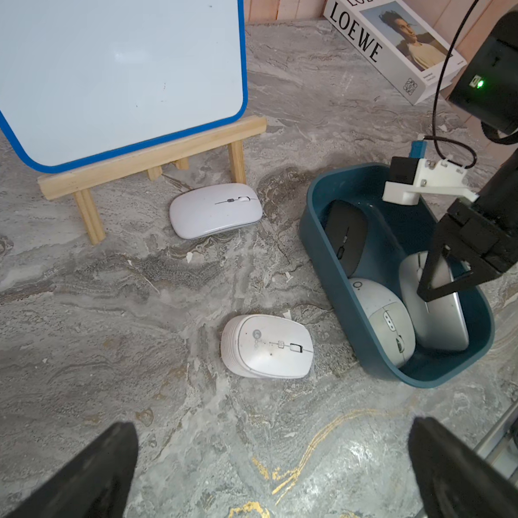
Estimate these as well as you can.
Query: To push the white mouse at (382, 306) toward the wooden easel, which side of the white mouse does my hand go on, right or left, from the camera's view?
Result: Right
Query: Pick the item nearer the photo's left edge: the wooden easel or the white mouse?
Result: The wooden easel
